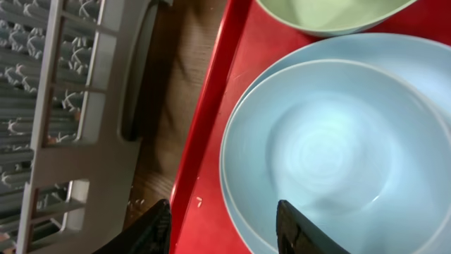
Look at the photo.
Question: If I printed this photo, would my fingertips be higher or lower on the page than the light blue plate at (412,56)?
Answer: lower

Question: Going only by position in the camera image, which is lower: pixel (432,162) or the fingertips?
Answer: the fingertips

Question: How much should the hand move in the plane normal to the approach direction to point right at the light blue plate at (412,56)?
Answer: 11.6 cm right, then 5.2 cm up

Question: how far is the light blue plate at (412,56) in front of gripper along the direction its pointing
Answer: 7.4 cm

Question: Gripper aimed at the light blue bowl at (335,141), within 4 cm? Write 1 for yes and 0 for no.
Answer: 0

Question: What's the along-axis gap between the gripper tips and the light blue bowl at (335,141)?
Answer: 7.8 cm

